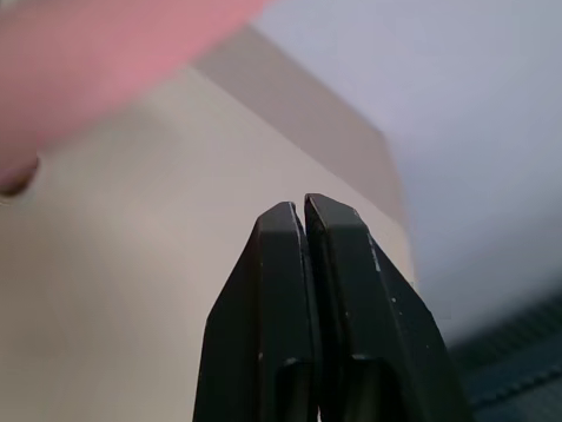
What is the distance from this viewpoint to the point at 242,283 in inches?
2.87

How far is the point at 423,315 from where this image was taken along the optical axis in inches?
2.73

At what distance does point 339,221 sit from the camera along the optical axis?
80mm

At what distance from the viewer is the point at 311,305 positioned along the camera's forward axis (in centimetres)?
7.2

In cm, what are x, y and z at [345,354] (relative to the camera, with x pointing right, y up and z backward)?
(0.8, -1.8, -6.1)

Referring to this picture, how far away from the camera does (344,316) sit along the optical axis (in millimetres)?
64

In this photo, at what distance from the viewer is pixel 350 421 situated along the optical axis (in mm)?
65

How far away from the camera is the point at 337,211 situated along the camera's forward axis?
0.084 meters

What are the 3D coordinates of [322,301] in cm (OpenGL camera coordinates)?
(0.6, -1.3, -7.1)

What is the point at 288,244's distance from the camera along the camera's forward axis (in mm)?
76

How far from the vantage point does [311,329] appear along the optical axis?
0.209ft

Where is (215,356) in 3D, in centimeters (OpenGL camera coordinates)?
(-0.9, -2.0, -6.3)
